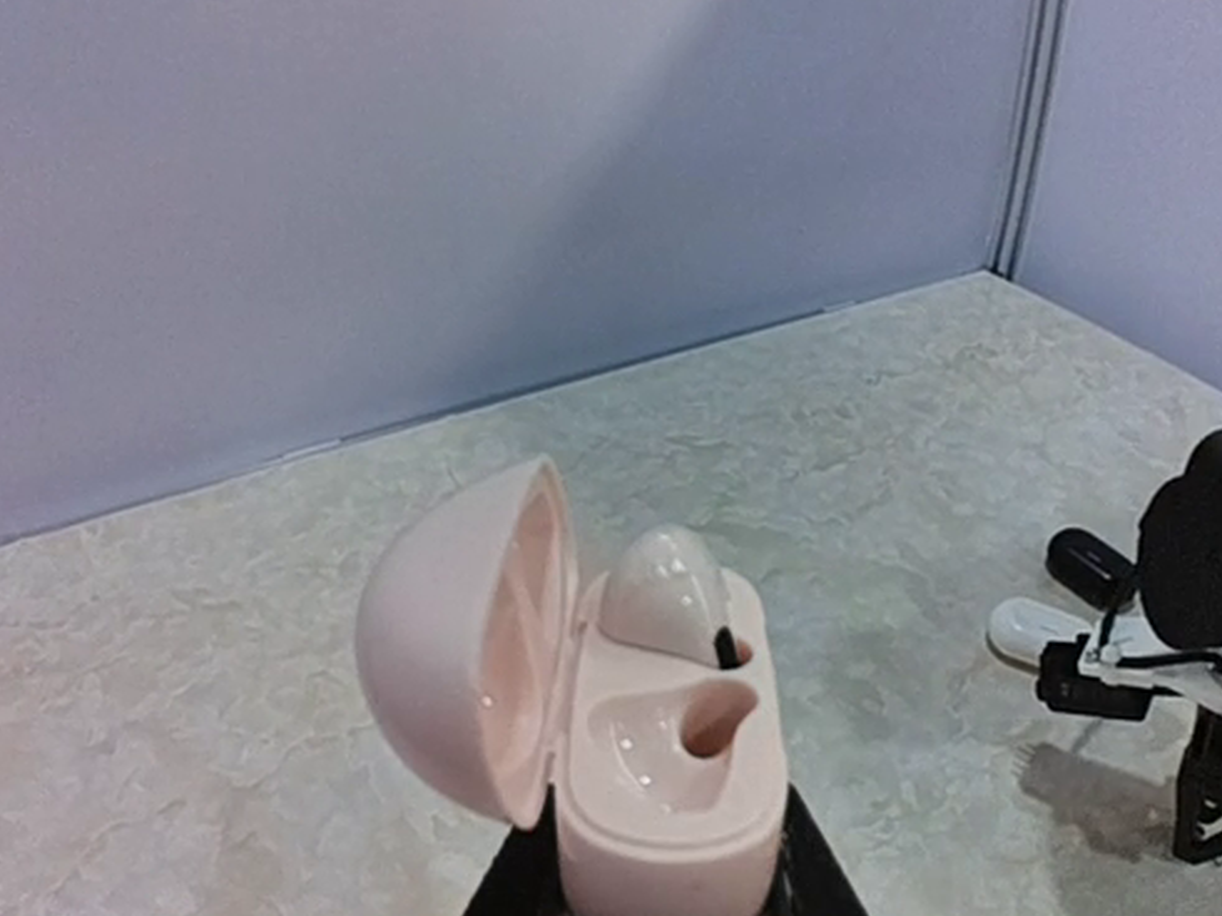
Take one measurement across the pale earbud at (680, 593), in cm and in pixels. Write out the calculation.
Actual span ≈ 1.3 cm
Endpoints: (610, 574), (728, 606)
Span in the image = √((728 − 610)² + (606 − 574)²) = 122 px
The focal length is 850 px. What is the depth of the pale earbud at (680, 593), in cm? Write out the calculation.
Distance from the camera = focal length × actual span / span in the image = 850 × 1.3 / 122 = 9.1 cm
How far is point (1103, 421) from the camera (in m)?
0.658
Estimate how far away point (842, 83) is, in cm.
71.8
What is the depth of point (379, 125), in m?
0.512
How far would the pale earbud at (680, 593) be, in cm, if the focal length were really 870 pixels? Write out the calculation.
Distance from the camera = focal length × actual span / span in the image = 870 × 1.3 / 122 = 9.3 cm
